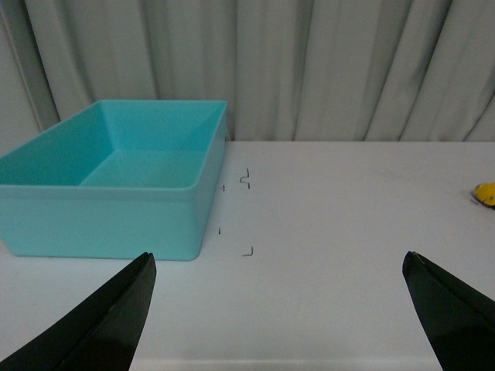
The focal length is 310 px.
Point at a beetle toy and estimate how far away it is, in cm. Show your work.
Pixel: (486, 194)
Opposite edges: (483, 183), (483, 205)
Size in pixels = 205 - 183 = 22 px
Physical size ≈ 3.4 cm
Distance from the camera = focal length · physical size / size in pixels = 310 · 3.4 / 22 = 47.9 cm
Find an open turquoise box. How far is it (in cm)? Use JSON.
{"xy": [116, 175], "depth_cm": 54.2}
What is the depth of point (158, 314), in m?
0.313
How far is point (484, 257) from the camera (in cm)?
39.2
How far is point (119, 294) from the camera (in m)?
0.078
